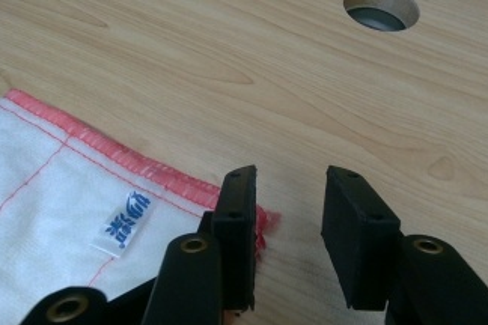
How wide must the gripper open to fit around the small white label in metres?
approximately 0.013 m

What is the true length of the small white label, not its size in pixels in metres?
approximately 0.026 m

